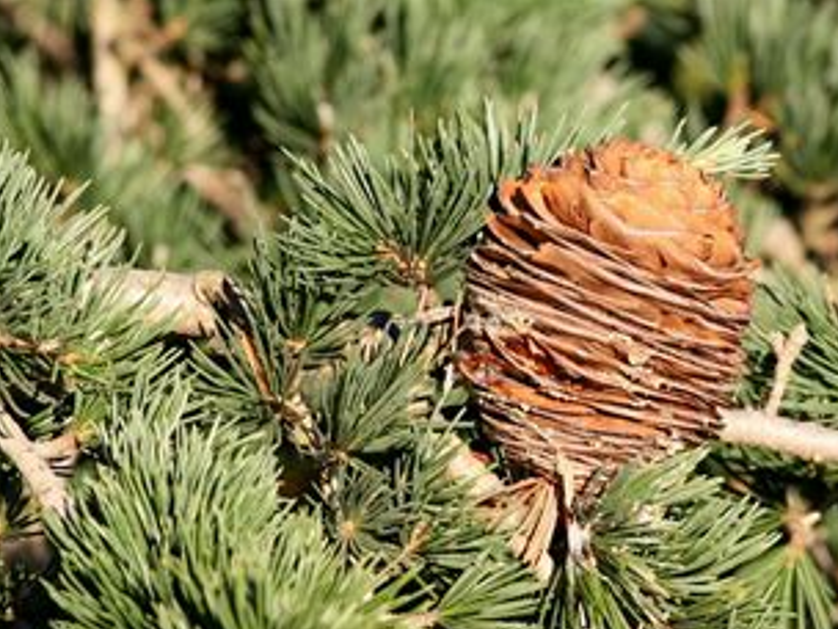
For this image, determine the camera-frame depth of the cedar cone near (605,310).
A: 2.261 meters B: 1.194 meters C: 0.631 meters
C: 0.631 meters
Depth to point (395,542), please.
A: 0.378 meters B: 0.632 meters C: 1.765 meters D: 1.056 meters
B: 0.632 meters
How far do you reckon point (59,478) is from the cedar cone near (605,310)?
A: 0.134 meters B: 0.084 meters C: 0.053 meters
A: 0.134 meters
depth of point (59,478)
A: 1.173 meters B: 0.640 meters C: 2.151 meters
B: 0.640 meters
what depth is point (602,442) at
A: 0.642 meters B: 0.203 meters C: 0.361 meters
A: 0.642 meters
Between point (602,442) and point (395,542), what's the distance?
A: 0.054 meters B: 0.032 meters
A: 0.054 meters
